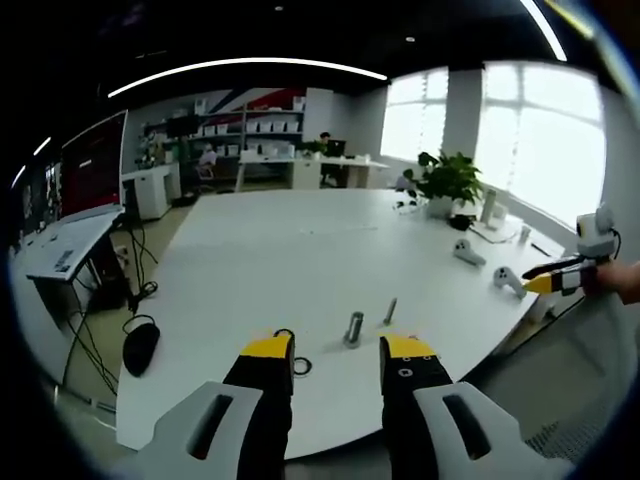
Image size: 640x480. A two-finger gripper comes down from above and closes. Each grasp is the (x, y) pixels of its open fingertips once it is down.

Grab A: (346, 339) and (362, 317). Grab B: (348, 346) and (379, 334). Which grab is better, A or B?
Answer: A

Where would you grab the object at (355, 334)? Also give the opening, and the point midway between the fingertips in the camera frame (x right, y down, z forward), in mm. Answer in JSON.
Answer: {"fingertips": [[336, 331], [371, 324]], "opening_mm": 59, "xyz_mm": [32, 130, 314]}

